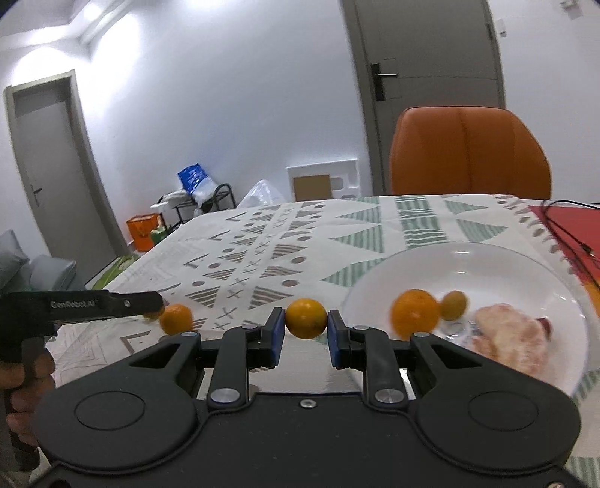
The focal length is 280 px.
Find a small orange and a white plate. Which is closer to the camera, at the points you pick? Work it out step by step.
Small orange: at (306, 318), depth ≈ 13.0 cm
White plate: at (488, 263), depth ≈ 23.2 cm
Comparison: 13.0 < 23.2
Closer: small orange
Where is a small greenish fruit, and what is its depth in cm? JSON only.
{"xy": [454, 305], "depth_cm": 20.8}
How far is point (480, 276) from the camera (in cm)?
23.3
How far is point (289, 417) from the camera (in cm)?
5.0
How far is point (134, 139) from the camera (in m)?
1.944
